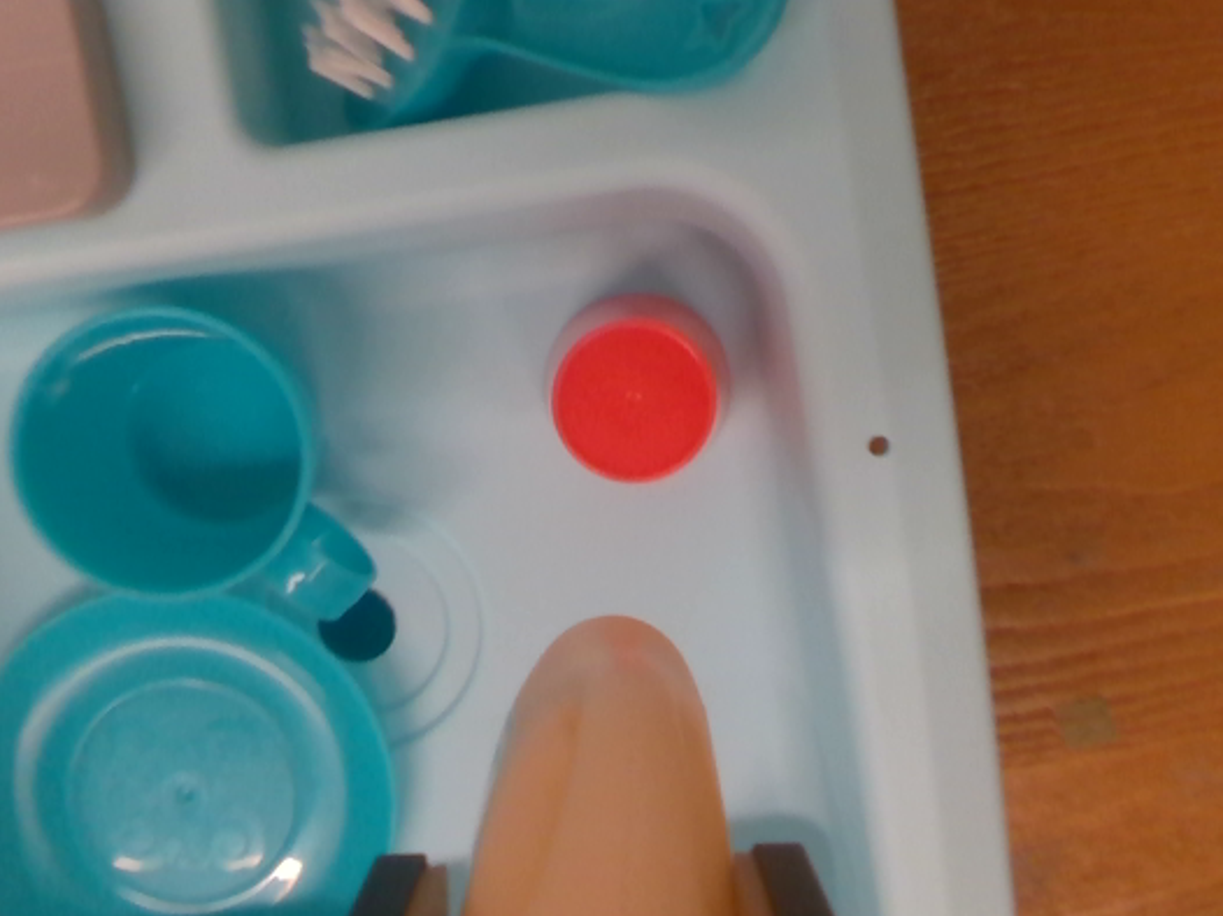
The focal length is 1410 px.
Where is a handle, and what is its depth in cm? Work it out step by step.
Pixel: (675, 29)
Edge pixels: (490, 35), (785, 0)
Apparent size = √((785 - 490)² + (35 - 0)²) = 297 px
Physical size ≈ 5.5 cm
Distance = focal length × physical size / apparent size = 1410 × 5.5 / 297 = 26.1 cm
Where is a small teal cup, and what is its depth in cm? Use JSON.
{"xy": [163, 442], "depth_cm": 31.6}
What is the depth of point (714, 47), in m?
0.242
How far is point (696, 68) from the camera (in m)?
0.243
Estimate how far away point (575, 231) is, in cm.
30.4
